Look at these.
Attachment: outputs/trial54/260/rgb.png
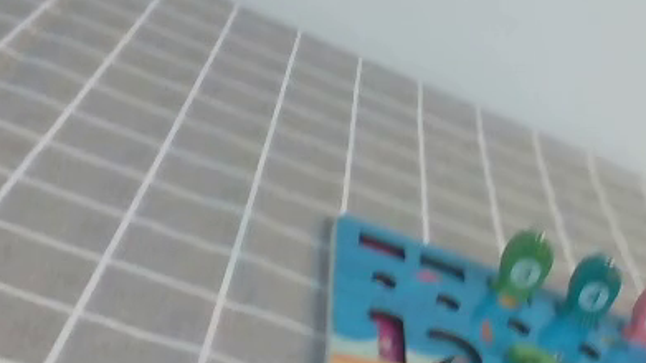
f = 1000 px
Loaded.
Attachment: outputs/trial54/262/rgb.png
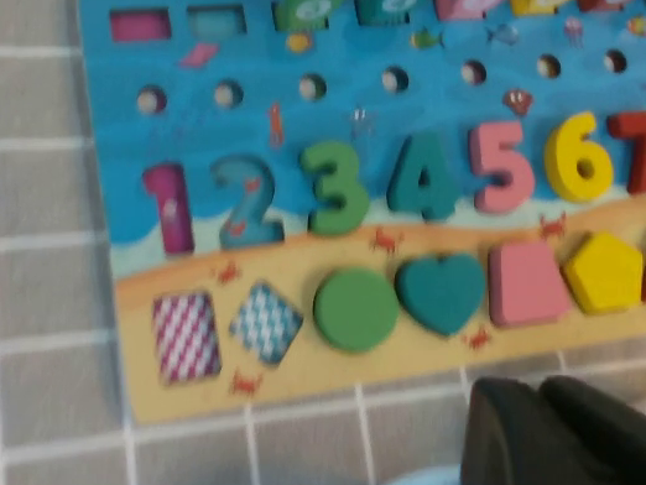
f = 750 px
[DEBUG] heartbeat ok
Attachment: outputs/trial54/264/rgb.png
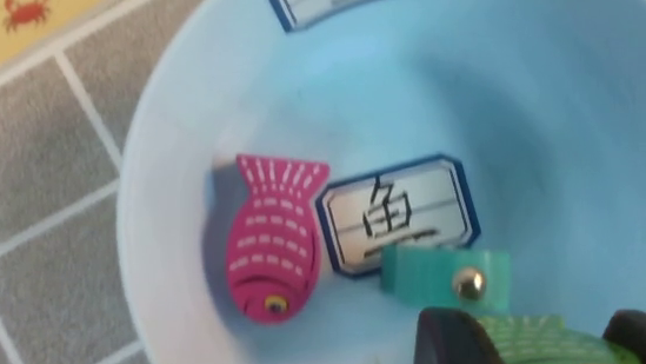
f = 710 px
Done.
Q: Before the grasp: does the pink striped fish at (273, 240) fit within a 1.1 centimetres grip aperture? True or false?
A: false
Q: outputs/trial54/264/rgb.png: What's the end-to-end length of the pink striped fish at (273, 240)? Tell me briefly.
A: 3.9 centimetres, roughly.
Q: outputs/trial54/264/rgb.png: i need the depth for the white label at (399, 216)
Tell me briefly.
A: The white label at (399, 216) sits about 17.9 centimetres away.
